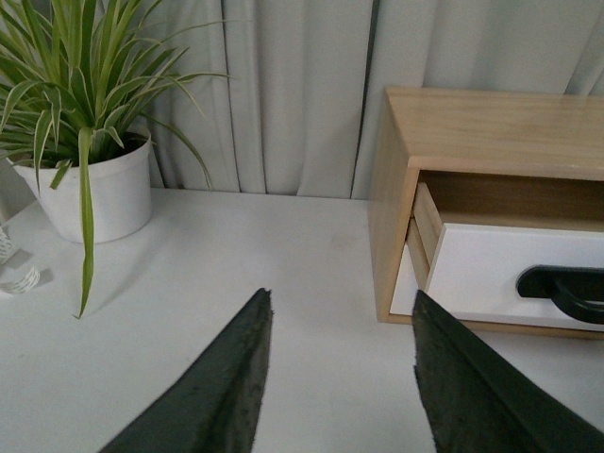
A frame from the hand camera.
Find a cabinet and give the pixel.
x=471, y=132
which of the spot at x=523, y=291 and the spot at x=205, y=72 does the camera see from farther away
the spot at x=205, y=72
